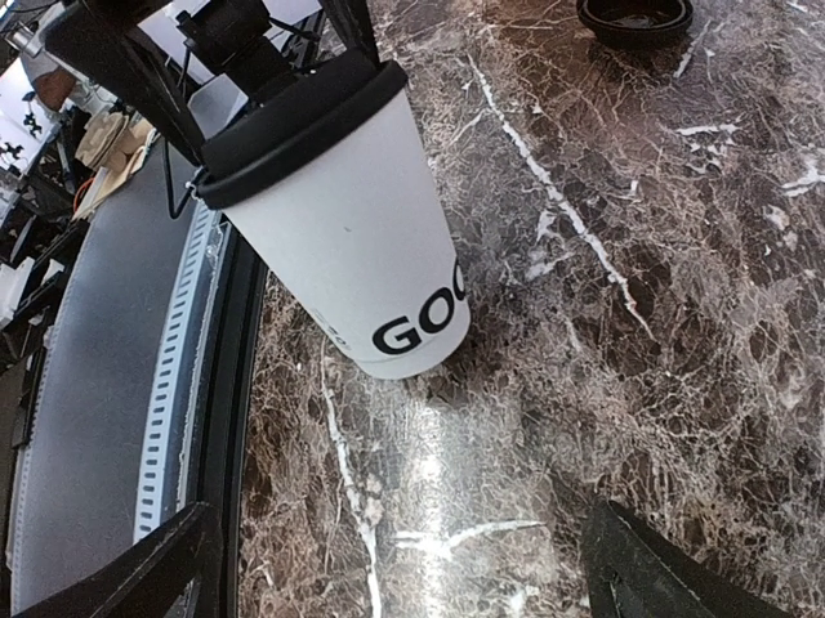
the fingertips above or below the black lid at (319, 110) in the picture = Below
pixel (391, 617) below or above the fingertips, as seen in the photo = Below
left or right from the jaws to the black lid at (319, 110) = Left
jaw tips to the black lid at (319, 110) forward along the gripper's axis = 0.070 metres
